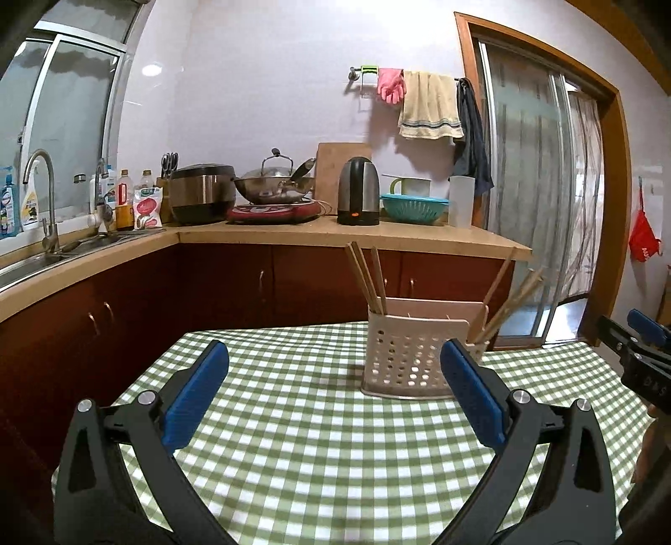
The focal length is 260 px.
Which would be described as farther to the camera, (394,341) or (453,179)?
(453,179)

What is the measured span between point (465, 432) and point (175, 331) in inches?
34.07

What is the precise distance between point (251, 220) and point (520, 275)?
1.638m

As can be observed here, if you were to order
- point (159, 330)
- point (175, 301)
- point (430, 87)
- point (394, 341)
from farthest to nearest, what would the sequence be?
point (430, 87) → point (175, 301) → point (159, 330) → point (394, 341)

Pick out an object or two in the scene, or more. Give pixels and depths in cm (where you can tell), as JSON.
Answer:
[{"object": "kettle", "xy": [359, 197], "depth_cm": 79.3}, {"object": "white perforated utensil holder", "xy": [413, 354], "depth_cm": 32.8}, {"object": "wooden kitchen counter", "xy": [377, 239]}, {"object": "green checked tablecloth", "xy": [319, 440], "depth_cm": 27.9}]

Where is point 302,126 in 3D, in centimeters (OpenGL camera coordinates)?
(-15.9, 70.5, -111.9)

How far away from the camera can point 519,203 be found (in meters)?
1.303

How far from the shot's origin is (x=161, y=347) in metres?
0.669

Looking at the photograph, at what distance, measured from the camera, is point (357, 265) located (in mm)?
290

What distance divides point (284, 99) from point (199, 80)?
0.628 m

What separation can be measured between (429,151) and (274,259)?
2.909 feet

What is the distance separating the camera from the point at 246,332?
1.838 feet

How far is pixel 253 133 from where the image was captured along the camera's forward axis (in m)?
1.154

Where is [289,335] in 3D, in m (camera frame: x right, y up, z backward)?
(-0.101, -0.144, -0.557)

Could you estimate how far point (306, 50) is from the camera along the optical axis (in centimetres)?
98.7

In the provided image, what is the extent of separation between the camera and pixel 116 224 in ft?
2.669

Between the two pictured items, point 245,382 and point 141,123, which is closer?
point 245,382

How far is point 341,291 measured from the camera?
28.77 inches
